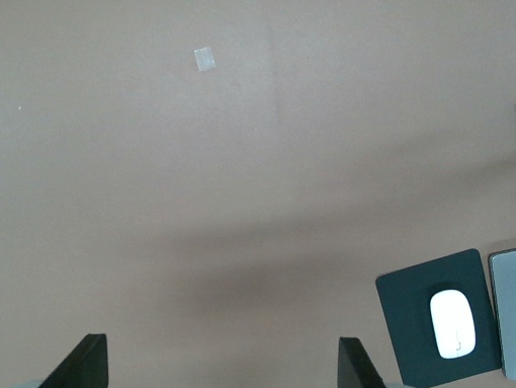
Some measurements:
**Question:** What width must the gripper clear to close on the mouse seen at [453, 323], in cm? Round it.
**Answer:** Best guess: 6 cm.

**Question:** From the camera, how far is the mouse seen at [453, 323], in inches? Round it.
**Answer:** Close to 23 in.

